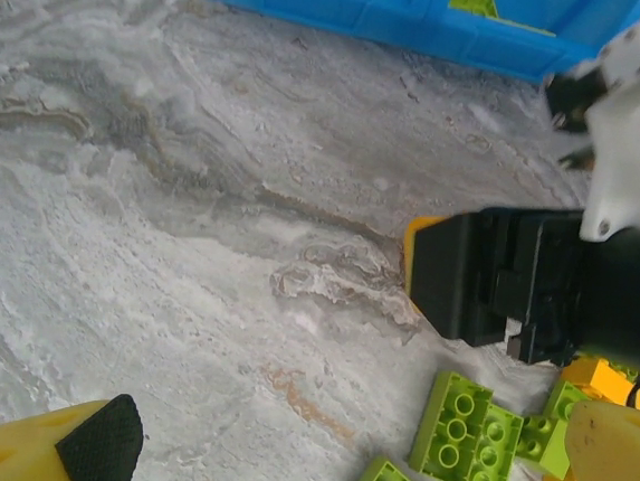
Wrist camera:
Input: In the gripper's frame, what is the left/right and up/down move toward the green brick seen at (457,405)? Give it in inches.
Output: Right: 2.8 in, then down: 5.3 in.
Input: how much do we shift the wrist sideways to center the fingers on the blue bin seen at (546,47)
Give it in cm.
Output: Right: 14.4 cm.
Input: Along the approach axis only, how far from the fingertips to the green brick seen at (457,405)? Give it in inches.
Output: 5.8 in.
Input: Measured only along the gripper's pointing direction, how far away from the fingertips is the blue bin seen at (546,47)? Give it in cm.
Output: 28.6 cm.
